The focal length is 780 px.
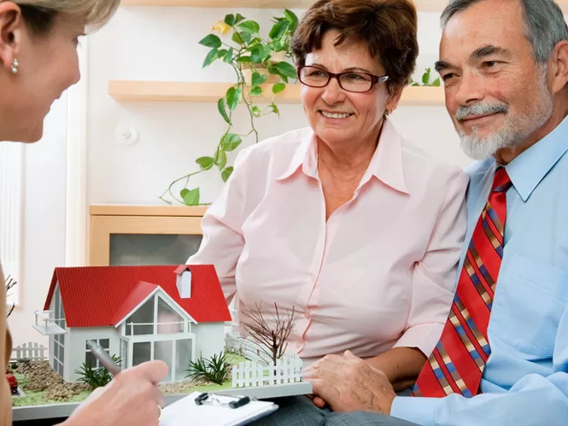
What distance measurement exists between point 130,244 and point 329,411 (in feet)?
5.71

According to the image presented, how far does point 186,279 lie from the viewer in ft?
4.56

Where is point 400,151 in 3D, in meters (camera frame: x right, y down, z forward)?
(0.27, -0.14, 1.81)

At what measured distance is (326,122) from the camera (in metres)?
1.79

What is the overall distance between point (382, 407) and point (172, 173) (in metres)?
2.06

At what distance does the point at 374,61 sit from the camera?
1.78 m

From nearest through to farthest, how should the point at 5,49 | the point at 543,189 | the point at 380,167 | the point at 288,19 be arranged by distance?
1. the point at 5,49
2. the point at 543,189
3. the point at 380,167
4. the point at 288,19

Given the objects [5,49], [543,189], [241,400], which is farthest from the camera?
[543,189]

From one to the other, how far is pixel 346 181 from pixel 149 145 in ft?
5.55

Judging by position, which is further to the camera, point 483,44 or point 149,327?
point 483,44

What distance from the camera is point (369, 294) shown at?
66.0 inches

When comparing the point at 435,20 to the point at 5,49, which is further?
the point at 435,20

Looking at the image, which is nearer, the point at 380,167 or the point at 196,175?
the point at 380,167

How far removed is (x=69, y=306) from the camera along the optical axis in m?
1.29

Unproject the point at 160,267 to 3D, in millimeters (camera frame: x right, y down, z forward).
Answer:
(-218, 96, 1372)

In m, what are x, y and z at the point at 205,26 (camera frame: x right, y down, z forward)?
(-0.34, -0.80, 3.36)

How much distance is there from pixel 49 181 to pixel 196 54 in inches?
32.9

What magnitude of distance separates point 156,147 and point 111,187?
0.85ft

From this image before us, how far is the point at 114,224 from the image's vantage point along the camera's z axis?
304 cm

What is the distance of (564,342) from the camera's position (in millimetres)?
1322

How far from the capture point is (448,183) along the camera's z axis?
1764 millimetres

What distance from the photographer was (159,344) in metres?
1.32

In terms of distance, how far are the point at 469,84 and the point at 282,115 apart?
180 centimetres
